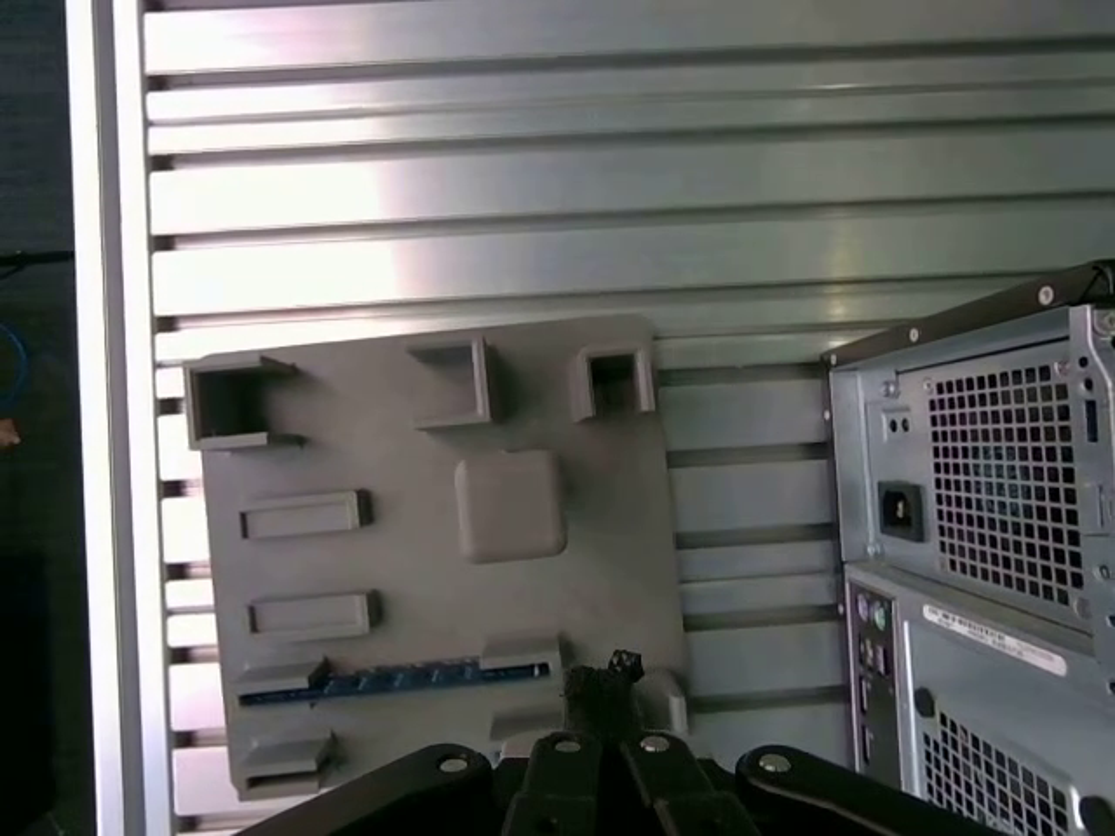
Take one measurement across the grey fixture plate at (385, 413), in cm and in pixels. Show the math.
Actual size: about 21.6 cm
Edge pixels: (215, 578), (672, 526)
Size in the image = sqrt((672 - 215)^2 + (578 - 526)^2) = 460 px
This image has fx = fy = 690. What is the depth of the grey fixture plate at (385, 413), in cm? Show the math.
Depth = focal length * actual size / size in the image = 690 * 21.6 / 460 = 32.4 cm
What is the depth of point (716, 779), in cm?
11.8
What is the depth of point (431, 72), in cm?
33.7
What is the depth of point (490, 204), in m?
0.336
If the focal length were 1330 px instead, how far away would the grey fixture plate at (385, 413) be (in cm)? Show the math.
Depth = focal length * actual size / size in the image = 1330 * 21.6 / 460 = 62.5 cm
